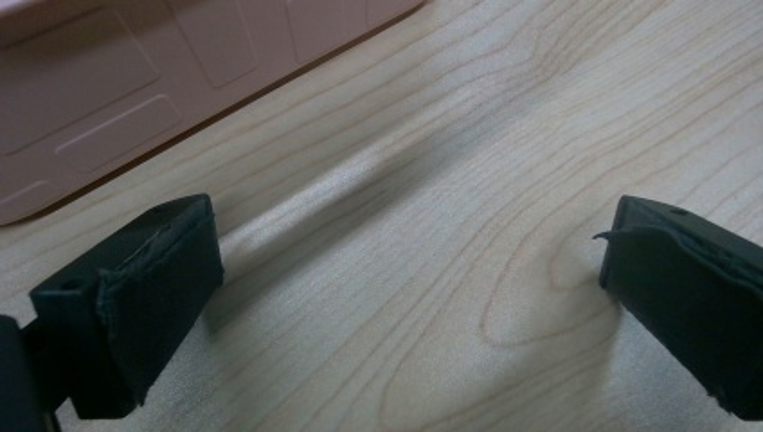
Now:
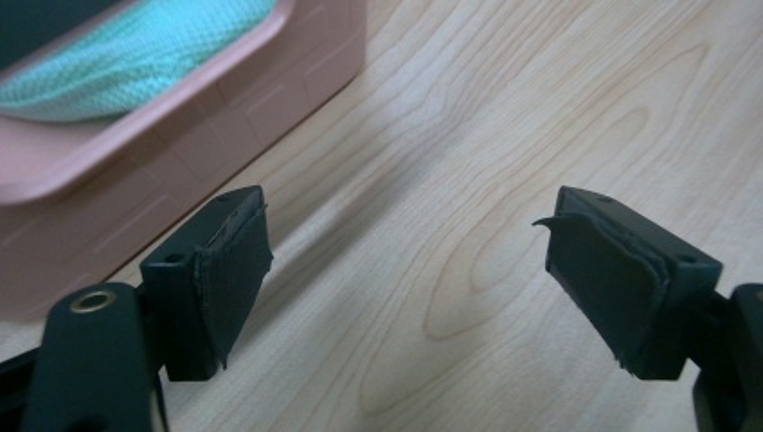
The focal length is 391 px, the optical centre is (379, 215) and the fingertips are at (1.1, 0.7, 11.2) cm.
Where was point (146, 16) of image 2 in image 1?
out of view
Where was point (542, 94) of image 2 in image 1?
[663, 56]
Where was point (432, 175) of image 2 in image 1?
[511, 133]
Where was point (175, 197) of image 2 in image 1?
[176, 101]
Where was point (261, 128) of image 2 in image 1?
[303, 38]
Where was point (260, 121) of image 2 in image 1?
[302, 25]
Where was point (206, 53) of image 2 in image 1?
out of view
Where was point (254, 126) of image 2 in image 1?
[294, 31]
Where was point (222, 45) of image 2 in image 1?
out of view
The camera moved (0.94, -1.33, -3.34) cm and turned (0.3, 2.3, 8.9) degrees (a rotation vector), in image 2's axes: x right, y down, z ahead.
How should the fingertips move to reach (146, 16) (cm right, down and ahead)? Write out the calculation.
Same point in image 1: out of view, so can't triangulate
Estimated depth ≈ 13.5 cm
Right of the camera ≈ -8.2 cm
Down from the camera ≈ -6.9 cm
Offset = (right, down, depth) − fingertips = (-8.2, -6.9, 13.5) − (1.1, 0.7, 11.2) = (-9.3, -7.6, 2.3) cm
Between the fingers? no
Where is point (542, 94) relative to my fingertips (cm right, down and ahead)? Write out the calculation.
Same point in image 1: (663, 56)
Lens distortion: small
Without the rotation = (663, 56) rotated by (-0.3, -2.3, -8.9) degrees = (612, 23)
Parallax in y = 23 − 94 = -71 px
Pixels from centre = 23 − 215 = -192 px
Depth = (focal length × move down − pixels from centre × move ahead) ÷ parallax = (391 × (-1.33) − (-192) × (-3.34)) ÷ (-71) = (-520.03 − 641.28) ÷ (-71) = -1161.31 ÷ (-71) = 16.4 cm
Right of the camera = (x − centre x) × depth ÷ focal length = (542 − 379) × 16.4 ÷ 391 = 6.8 cm
Down from the camera = (y − centre y) × depth ÷ focal length = (94 − 215) × 16.4 ÷ 391 = -5.1 cm
Offset = (right, down, depth) − fingertips = (6.8, -5.1, 16.4) − (1.1, 0.7, 11.2) = (5.7, -5.8, 5.2) cm
Between the fingers? no
